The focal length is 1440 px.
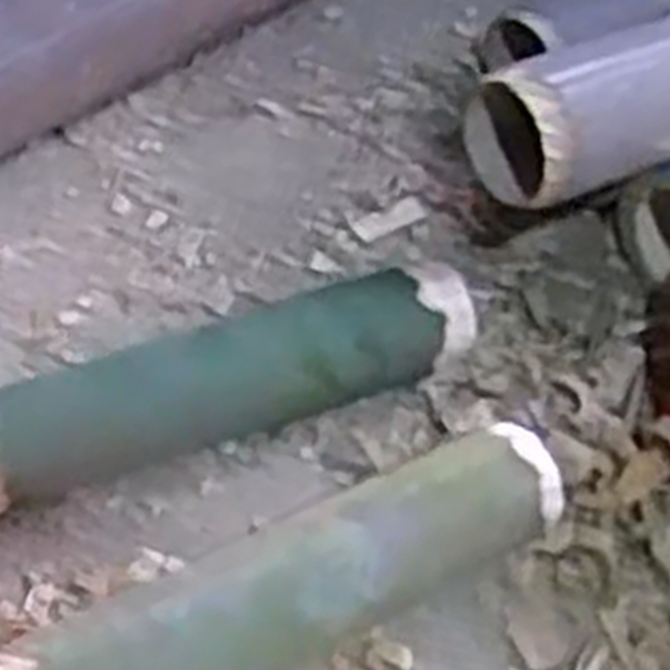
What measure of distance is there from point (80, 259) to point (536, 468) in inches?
9.30

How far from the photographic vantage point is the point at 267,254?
68.6 cm

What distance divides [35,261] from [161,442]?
0.122 meters

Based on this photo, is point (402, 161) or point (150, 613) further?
point (402, 161)

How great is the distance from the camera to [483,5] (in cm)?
79.9

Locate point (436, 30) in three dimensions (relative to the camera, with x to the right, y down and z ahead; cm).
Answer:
(5.8, -17.3, 81.3)

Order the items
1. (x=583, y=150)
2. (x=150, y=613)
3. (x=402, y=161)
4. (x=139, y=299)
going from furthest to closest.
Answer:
(x=402, y=161), (x=139, y=299), (x=583, y=150), (x=150, y=613)

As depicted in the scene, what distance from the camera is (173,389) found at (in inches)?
23.43

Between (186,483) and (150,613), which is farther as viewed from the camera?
(186,483)

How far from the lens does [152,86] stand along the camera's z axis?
29.45 inches

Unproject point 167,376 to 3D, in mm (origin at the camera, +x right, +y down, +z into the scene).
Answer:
(-69, 17, 595)

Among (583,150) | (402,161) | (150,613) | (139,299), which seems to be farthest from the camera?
(402,161)

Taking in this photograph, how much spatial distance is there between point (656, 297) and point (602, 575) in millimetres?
144

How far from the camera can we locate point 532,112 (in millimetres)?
592

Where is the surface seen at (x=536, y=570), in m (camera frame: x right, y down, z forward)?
(0.082, 0.095, 0.608)

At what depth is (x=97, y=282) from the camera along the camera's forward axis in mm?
666

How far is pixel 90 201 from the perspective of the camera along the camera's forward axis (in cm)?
69.2

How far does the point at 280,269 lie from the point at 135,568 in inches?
6.49

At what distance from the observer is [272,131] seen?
0.735 meters

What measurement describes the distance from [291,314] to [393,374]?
0.055 m

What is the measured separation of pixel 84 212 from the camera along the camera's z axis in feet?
2.257
